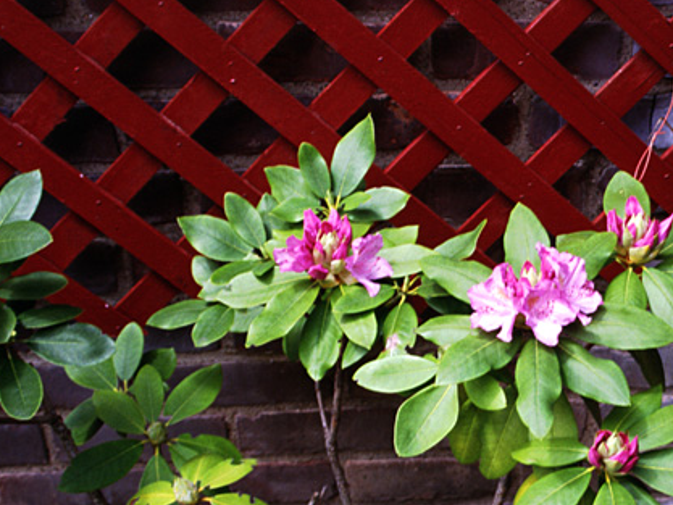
Q: Guess how far the pink rhododendron flower at [535, 297] is from the lens. In metres, please. Digits only.
A: 1.4
